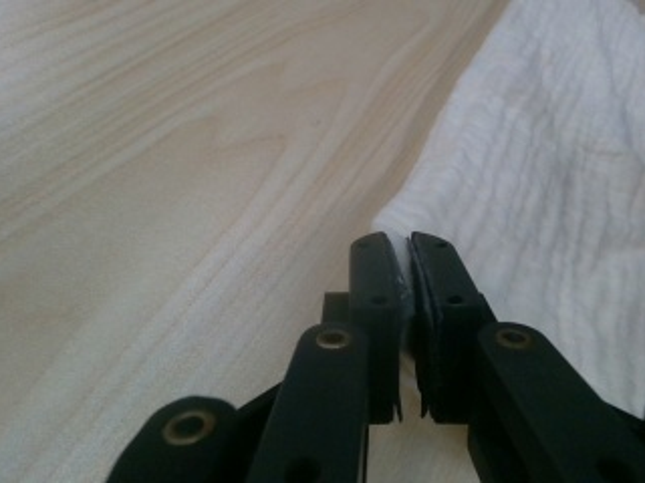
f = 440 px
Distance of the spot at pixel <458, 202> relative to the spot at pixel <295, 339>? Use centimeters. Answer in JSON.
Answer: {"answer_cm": 6.2}
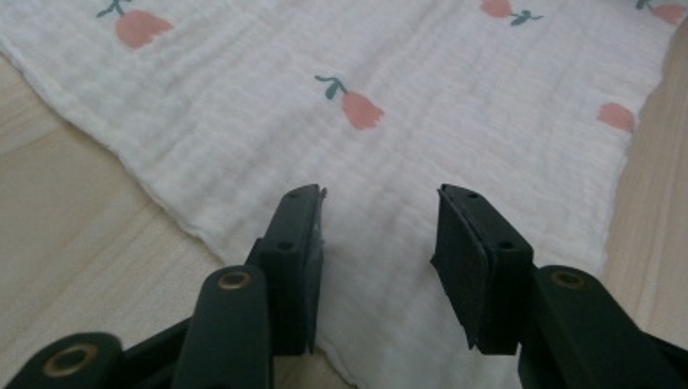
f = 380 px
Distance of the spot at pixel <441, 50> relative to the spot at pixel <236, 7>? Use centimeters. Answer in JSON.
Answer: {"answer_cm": 8.4}
